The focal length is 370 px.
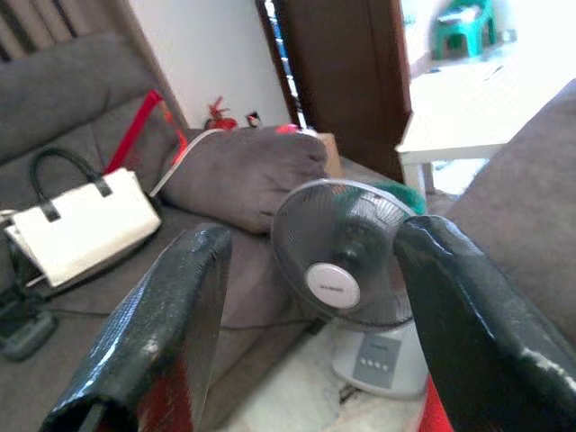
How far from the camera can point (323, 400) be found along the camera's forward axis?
92.8 centimetres

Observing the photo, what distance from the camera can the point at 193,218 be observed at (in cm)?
97.2

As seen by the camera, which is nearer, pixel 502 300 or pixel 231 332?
pixel 502 300

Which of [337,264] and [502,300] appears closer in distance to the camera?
[502,300]

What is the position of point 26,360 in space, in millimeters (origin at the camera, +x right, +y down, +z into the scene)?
(-494, 277, 678)

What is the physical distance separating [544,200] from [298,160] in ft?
1.651

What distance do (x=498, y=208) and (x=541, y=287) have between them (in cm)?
11.1

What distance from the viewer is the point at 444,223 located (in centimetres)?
9.2

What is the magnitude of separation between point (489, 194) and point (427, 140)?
73.0 centimetres

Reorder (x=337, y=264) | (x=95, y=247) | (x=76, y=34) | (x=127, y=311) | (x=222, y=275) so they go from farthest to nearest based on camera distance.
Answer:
(x=76, y=34) → (x=95, y=247) → (x=337, y=264) → (x=222, y=275) → (x=127, y=311)

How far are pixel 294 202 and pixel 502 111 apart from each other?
0.884 meters

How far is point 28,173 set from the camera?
95.3cm

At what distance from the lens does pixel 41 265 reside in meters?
0.831

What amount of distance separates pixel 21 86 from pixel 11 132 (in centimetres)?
12.4

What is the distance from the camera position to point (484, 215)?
46.4 centimetres

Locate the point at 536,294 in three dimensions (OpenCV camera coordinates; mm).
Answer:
(269, 90, 396)

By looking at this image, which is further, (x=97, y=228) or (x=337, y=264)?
(x=97, y=228)

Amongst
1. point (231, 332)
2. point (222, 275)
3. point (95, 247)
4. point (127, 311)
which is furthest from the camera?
point (95, 247)

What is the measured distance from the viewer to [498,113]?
117.1 centimetres

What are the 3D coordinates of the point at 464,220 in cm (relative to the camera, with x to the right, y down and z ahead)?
(22.8, 1.0, 47.7)

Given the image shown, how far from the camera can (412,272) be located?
9.5 centimetres

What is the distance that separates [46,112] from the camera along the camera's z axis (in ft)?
3.245

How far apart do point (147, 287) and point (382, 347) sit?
0.960m
